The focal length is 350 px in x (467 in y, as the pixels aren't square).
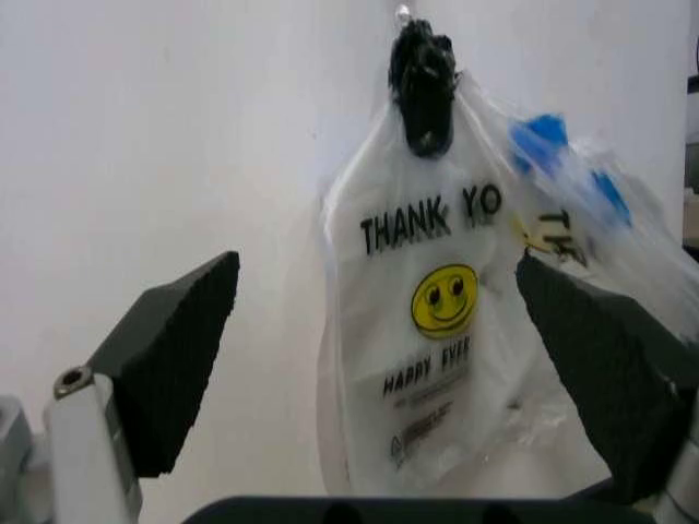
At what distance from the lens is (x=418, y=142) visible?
0.432m

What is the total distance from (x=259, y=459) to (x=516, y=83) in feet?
1.710

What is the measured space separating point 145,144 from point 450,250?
14.68 inches

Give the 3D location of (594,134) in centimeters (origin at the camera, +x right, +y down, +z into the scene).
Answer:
(38.0, -14.8, 54.1)

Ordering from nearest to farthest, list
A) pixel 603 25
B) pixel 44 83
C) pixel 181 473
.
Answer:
pixel 44 83
pixel 181 473
pixel 603 25

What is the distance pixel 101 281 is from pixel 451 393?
435 mm

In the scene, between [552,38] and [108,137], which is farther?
[552,38]

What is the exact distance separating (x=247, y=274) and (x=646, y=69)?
64.8 centimetres

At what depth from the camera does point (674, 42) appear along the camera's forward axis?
560 mm

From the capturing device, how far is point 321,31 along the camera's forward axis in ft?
1.393

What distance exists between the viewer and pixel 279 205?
0.433 metres

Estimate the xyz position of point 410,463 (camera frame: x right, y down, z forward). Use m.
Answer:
(0.077, 0.187, 0.439)

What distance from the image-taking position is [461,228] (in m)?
0.460

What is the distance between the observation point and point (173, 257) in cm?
40.9

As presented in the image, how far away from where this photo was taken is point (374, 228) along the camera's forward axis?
1.323 feet

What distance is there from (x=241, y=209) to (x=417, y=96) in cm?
23.2

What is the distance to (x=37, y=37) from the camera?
0.355 meters

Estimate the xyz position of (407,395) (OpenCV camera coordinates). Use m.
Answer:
(0.074, 0.122, 0.435)

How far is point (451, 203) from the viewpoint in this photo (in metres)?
0.455

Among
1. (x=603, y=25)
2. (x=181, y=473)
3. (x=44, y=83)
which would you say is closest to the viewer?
(x=44, y=83)

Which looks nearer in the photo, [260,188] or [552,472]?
[260,188]

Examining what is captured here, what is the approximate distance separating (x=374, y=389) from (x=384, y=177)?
185mm
